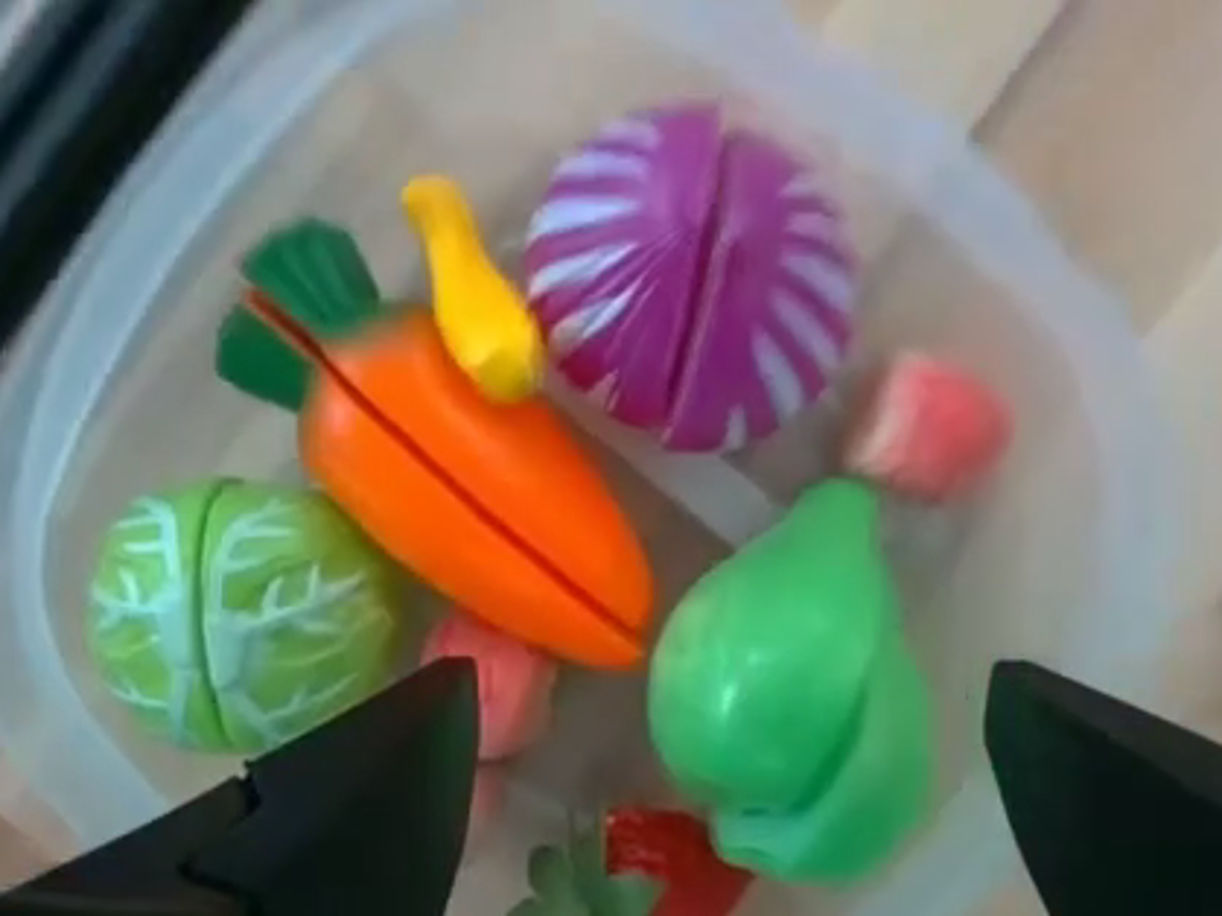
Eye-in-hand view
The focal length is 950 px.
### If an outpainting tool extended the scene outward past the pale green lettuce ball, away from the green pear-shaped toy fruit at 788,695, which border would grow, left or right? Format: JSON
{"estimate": "left"}

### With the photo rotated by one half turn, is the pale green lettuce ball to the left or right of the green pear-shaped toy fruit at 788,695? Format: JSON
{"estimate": "right"}

